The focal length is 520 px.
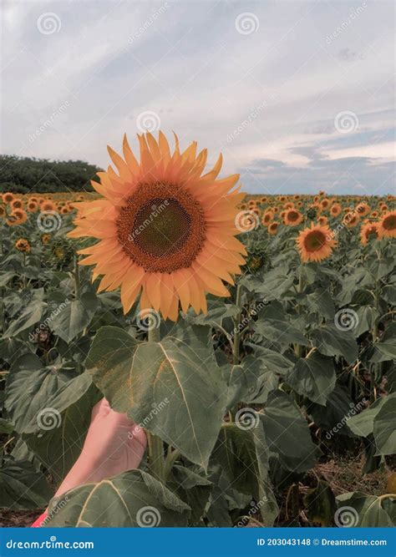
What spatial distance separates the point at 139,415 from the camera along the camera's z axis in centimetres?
110

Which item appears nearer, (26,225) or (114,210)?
(114,210)

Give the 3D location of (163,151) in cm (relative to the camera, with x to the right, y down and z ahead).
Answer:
(-9, -32, 129)

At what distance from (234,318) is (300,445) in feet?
2.36

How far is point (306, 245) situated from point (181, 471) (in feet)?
11.3

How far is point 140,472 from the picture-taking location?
50.4 inches

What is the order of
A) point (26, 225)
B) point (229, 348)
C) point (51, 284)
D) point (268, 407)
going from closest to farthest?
1. point (268, 407)
2. point (51, 284)
3. point (229, 348)
4. point (26, 225)

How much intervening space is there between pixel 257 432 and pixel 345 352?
5.21 feet

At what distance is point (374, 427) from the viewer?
5.74ft

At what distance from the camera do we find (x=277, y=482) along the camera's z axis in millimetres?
3018

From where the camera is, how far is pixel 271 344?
326 centimetres

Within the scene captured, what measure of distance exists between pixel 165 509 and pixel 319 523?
1.94m

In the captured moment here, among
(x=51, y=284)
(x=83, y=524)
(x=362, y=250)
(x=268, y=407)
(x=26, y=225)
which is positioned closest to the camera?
(x=83, y=524)

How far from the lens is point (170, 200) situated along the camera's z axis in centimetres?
136

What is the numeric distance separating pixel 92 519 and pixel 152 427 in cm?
29

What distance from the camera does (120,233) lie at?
1354 millimetres

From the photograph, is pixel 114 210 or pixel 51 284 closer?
pixel 114 210

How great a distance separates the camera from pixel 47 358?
4.24m

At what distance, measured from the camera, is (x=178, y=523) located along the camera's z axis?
4.23ft

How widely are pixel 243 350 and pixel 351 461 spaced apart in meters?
1.42

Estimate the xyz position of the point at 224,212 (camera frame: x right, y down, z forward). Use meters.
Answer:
(0.07, -0.17, 1.36)

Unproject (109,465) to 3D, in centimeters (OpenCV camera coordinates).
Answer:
(-24, 51, 142)

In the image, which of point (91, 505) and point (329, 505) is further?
point (329, 505)
